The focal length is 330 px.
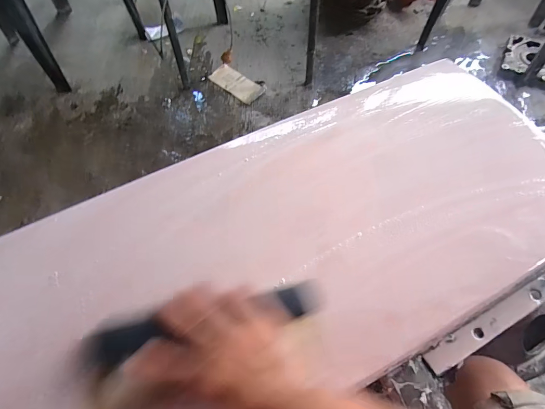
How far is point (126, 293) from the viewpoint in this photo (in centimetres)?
37.5

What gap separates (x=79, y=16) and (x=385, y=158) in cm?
175.9

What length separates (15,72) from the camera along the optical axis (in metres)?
1.372

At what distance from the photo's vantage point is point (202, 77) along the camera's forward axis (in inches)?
48.68

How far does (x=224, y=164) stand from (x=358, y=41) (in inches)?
44.93

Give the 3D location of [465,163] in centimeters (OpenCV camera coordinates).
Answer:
(27.9, -5.9, 48.0)

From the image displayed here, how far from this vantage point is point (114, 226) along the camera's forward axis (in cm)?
42.1

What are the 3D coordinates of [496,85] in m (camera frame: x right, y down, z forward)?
(0.829, -0.442, 1.229)

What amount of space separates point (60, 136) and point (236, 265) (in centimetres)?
100.8

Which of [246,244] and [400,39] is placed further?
[400,39]

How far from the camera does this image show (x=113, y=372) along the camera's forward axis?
0.328 metres

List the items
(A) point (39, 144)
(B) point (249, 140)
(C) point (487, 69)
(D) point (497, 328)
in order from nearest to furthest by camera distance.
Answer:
(D) point (497, 328) → (B) point (249, 140) → (A) point (39, 144) → (C) point (487, 69)

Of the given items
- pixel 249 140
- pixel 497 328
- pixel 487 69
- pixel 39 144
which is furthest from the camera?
pixel 487 69

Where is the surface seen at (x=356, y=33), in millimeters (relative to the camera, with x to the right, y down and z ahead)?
(349, -710, 1380)

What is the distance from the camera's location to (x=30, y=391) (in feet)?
1.100

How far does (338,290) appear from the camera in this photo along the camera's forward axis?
372mm

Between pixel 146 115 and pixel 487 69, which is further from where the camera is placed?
pixel 487 69

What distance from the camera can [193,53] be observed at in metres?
1.347

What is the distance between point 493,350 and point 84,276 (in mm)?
647

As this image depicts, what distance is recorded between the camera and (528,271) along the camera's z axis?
1.283 ft

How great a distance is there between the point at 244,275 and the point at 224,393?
12.9cm

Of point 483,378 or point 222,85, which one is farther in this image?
point 222,85

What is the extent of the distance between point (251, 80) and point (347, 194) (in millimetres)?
901
